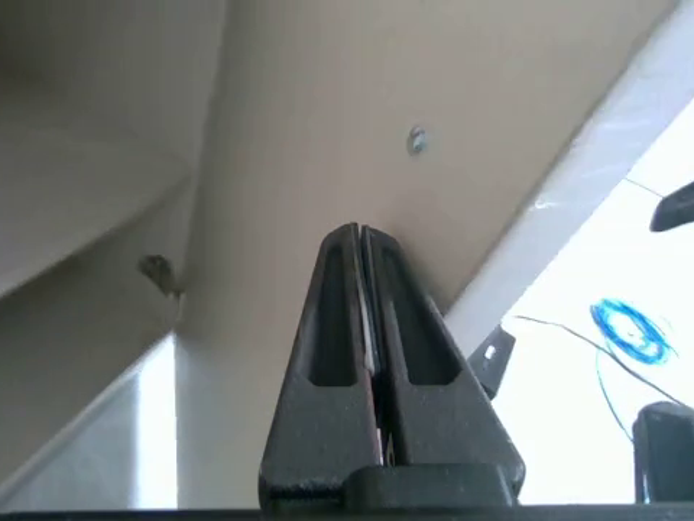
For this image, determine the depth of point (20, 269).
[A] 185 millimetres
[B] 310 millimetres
B
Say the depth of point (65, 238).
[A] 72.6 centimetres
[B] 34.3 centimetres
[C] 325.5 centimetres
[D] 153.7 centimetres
B
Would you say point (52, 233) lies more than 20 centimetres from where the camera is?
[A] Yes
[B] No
A
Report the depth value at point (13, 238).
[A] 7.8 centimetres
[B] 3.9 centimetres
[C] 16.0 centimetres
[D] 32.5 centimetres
D
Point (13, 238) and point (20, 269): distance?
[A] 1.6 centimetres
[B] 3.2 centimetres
B
